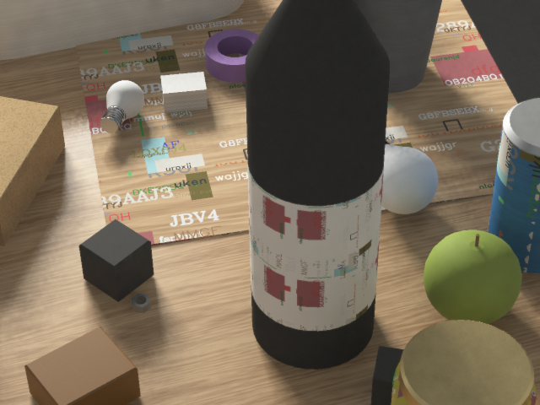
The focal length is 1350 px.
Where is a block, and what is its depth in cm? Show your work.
Pixel: (184, 92)
Opposite edges: (162, 94), (205, 90)
Apparent span = √((205 − 162)² + (94 − 90)²) = 43 px
Real span ≈ 3.7 cm
Depth = focal length × real span ÷ apparent span = 1350 × 3.7 ÷ 43 = 116.2 cm
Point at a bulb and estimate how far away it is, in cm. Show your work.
Pixel: (407, 180)
Opposite edges: (408, 213), (412, 147)
Apparent span = √((412 − 408)² + (213 − 147)²) = 66 px
Real span ≈ 5.0 cm
Depth = focal length × real span ÷ apparent span = 1350 × 5.0 ÷ 66 = 102.3 cm
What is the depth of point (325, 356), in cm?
93.4
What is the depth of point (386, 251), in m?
1.029
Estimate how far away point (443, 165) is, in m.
1.099
